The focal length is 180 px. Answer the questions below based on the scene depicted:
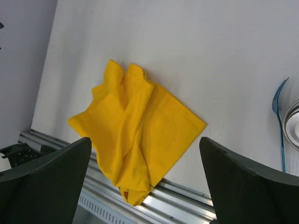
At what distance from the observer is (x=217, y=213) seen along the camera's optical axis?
0.112 metres

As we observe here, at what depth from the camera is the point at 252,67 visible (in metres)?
0.325

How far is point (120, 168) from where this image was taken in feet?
1.384

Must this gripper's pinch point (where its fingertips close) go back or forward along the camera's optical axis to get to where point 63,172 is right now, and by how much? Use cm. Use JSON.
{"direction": "back", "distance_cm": 4.9}

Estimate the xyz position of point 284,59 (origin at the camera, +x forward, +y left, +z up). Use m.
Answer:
(0.301, -0.225, 0.091)

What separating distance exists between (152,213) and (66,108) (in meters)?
0.437

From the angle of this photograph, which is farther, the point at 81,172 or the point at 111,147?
the point at 111,147

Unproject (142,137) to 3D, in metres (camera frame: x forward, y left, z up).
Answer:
(0.432, 0.016, -0.055)

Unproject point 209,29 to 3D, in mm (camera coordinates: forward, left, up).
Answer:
(379, -125, 175)

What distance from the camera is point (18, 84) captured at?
75.1 cm

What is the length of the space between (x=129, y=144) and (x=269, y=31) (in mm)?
354

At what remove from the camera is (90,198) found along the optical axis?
50.0cm

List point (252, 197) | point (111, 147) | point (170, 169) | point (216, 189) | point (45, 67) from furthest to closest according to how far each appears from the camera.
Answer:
point (45, 67)
point (111, 147)
point (170, 169)
point (216, 189)
point (252, 197)

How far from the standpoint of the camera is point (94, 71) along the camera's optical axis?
1.846ft

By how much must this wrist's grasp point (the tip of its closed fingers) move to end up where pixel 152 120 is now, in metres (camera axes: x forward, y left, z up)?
(0.275, -0.012, 0.004)

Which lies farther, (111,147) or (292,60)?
(111,147)

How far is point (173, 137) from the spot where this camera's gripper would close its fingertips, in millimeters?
249

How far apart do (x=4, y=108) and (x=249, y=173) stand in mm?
903

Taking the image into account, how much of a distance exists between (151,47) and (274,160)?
352mm

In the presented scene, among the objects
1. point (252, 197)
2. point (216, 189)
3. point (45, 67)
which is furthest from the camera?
point (45, 67)

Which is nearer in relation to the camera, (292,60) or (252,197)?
(252,197)

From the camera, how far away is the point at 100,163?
16.77 inches

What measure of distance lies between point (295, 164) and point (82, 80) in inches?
22.53

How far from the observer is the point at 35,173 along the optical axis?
0.246 ft

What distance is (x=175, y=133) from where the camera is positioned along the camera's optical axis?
389mm

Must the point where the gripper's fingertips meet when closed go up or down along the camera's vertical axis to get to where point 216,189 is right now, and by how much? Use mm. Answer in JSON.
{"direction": "down", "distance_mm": 27}

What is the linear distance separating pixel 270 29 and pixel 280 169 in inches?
9.40
